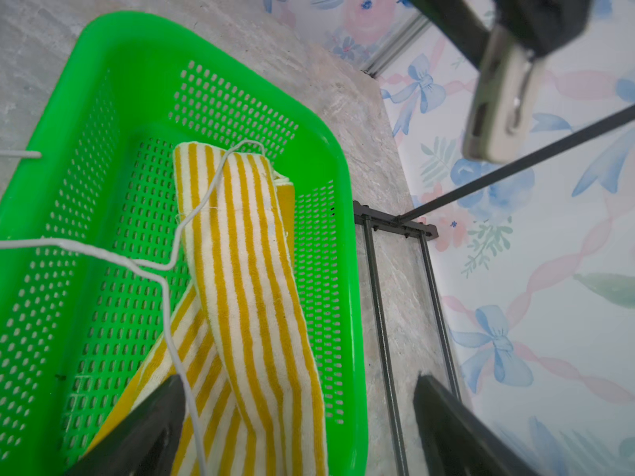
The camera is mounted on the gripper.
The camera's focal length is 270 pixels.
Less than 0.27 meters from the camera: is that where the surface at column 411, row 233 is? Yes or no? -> no
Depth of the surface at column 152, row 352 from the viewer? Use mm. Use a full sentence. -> From the viewpoint of this photo, the surface at column 152, row 352 is 214 millimeters away.
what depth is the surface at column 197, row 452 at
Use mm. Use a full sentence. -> In this image, the depth of the surface at column 197, row 452 is roughly 176 millimeters.
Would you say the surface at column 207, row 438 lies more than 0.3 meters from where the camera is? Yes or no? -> no
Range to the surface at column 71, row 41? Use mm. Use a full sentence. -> The z-distance from the camera to the surface at column 71, row 41 is 262 millimeters.
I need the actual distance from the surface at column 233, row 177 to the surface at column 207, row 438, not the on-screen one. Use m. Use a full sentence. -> The vector from the surface at column 233, row 177 to the surface at column 207, row 438 has a length of 0.207 meters.
